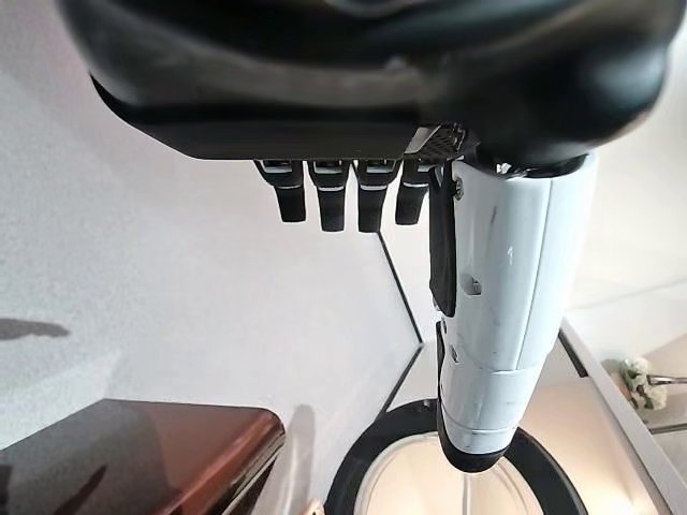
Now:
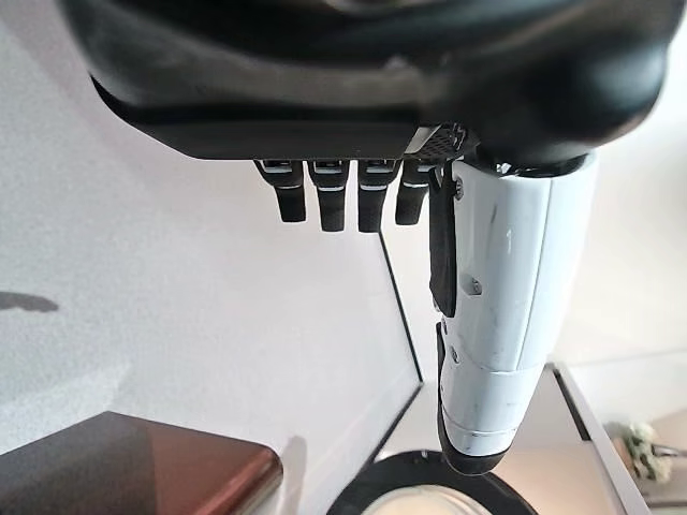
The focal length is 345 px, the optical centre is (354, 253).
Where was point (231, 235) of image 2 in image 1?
[210, 213]
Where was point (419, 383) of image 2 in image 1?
[419, 344]
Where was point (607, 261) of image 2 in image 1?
[594, 201]
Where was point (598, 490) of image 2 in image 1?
[599, 420]
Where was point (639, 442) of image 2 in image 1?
[635, 375]
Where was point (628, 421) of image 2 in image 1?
[623, 356]
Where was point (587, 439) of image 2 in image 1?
[585, 375]
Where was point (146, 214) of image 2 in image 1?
[116, 197]
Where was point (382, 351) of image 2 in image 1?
[380, 316]
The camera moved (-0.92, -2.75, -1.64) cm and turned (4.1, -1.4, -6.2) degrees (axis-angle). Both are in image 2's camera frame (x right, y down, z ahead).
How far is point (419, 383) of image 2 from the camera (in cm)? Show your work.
In image 1: (419, 344)
Lens distortion: small
Without the rotation = (419, 344) rotated by (-4.1, 1.4, 6.2) degrees = (417, 379)
Shift in y = 379 - 383 = -4 px, too small to triangulate
Depth ~ 161.4 cm
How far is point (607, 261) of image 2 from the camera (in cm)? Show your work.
In image 1: (594, 201)
Lens distortion: small
Without the rotation = (594, 201) rotated by (-4.1, 1.4, 6.2) degrees = (608, 252)
Shift in y = 252 - 261 = -9 px, too small to triangulate
Depth ~ 113.1 cm
